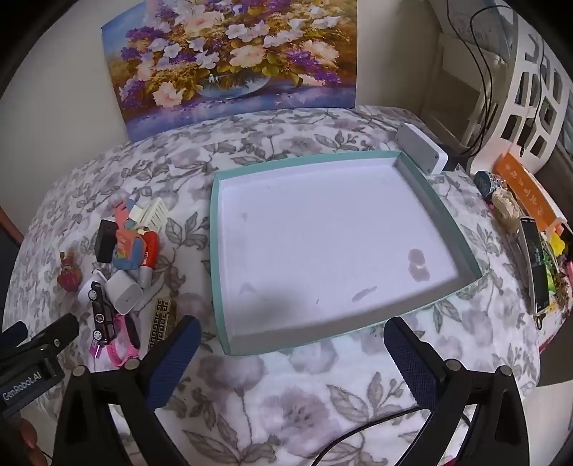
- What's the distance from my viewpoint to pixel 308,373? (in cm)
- roughly 18.2 centimetres
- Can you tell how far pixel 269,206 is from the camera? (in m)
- roughly 0.278 metres
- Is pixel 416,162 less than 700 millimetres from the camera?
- yes
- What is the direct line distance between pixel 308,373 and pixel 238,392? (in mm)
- roughly 69 millimetres
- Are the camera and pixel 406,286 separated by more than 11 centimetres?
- yes
